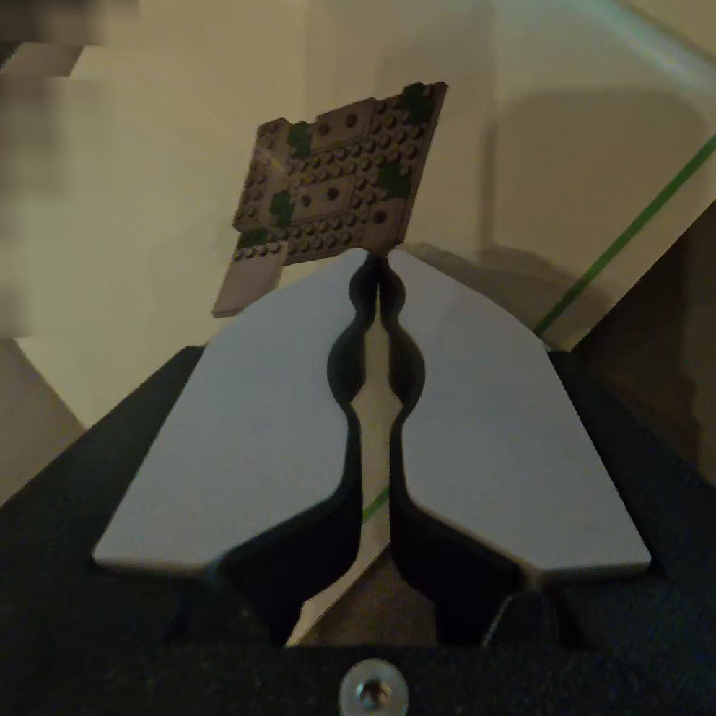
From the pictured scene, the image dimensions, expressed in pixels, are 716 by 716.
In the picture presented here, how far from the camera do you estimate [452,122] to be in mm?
147

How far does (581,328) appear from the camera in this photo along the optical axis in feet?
0.454

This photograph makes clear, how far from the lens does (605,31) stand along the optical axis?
0.131m

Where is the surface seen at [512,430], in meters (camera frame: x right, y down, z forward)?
(0.022, 0.009, 0.081)

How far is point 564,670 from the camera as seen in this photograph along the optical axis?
0.054 metres

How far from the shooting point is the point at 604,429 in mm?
81

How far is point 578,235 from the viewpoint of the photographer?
13.7cm

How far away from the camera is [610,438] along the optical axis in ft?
0.261

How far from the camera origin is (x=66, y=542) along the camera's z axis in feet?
0.227

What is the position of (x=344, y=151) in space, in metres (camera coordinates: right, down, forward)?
(-0.003, -0.060, 0.159)

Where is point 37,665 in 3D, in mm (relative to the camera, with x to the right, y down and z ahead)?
(-29, 28, 60)

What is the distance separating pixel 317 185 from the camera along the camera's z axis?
16.3cm
